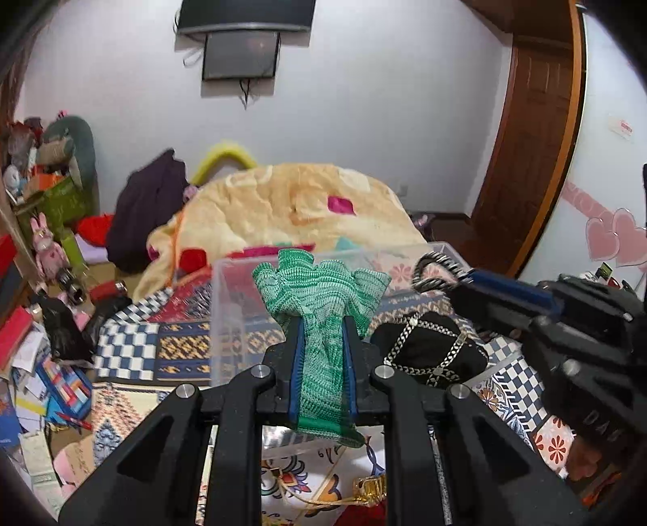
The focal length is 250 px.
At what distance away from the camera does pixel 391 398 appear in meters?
0.07

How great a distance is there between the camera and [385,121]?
1.44 metres

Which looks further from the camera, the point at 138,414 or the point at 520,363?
the point at 520,363

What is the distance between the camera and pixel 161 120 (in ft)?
3.34

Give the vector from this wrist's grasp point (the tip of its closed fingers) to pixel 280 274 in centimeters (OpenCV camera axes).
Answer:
(-2.4, -2.8, 1.0)

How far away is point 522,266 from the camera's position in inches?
43.35

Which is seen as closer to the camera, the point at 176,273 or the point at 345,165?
the point at 176,273

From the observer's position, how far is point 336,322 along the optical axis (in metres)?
0.12

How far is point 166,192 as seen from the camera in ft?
2.10

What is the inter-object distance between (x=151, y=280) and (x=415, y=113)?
5.863 feet

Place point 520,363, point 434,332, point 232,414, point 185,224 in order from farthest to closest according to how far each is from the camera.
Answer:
point 185,224
point 520,363
point 434,332
point 232,414

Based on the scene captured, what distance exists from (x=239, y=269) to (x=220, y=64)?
51.64 inches

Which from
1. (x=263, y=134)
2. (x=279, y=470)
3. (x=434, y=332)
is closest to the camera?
(x=279, y=470)

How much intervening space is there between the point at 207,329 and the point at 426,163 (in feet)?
6.41

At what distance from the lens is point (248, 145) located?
4.273 feet

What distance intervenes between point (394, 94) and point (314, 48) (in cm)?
60.8

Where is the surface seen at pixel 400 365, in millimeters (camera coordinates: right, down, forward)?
(61, 83, 180)

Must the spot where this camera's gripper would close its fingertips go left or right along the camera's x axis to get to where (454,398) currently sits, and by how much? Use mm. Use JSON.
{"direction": "right", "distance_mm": 41}

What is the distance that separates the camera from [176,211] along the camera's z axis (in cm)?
64.4

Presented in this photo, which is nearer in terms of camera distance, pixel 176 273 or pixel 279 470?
pixel 279 470

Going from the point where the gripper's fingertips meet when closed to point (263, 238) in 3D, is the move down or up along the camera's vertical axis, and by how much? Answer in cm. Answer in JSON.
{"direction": "up", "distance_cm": 9.1}

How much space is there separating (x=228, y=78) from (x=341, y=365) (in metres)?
1.42

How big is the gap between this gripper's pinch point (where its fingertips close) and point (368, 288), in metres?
0.03

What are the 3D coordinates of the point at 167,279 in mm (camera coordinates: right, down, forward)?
(-339, 39, 461)

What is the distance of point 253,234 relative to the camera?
2.043 ft

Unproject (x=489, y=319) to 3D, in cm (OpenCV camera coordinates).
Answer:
(7.5, 2.6, 9.2)

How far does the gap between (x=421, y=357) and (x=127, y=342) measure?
0.29 meters
